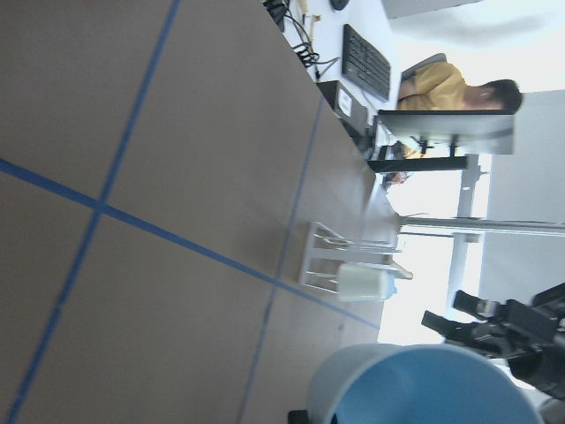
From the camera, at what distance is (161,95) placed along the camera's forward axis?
1.540 feet

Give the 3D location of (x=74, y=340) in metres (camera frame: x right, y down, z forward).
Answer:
(-0.198, 0.120, 0.390)

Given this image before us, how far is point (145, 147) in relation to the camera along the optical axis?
0.454m

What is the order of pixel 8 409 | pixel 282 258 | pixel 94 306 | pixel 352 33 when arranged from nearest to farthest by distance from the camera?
pixel 8 409 < pixel 94 306 < pixel 282 258 < pixel 352 33

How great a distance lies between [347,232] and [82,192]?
62.3 centimetres

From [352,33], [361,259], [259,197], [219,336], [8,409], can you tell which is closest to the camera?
[8,409]

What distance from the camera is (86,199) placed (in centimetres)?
39.6

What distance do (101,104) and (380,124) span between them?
0.930 metres

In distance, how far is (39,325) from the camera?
36.2 centimetres

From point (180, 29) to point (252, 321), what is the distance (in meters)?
0.414

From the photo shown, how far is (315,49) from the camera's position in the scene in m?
0.981

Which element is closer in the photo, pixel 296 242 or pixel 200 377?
pixel 200 377

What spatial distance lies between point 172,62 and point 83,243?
234 millimetres

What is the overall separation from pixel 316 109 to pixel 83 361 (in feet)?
1.879

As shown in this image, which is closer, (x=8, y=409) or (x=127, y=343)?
(x=8, y=409)

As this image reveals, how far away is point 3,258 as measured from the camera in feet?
1.104

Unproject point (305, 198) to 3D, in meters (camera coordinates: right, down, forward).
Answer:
(0.042, -0.030, 0.755)

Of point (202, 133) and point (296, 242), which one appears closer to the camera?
point (202, 133)

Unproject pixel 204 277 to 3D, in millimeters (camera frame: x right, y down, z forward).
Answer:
(-103, 83, 537)

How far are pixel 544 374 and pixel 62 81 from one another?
59.4 cm

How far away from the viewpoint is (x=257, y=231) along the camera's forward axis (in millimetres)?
632

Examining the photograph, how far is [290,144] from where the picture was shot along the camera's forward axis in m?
0.705

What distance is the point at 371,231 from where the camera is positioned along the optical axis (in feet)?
3.437
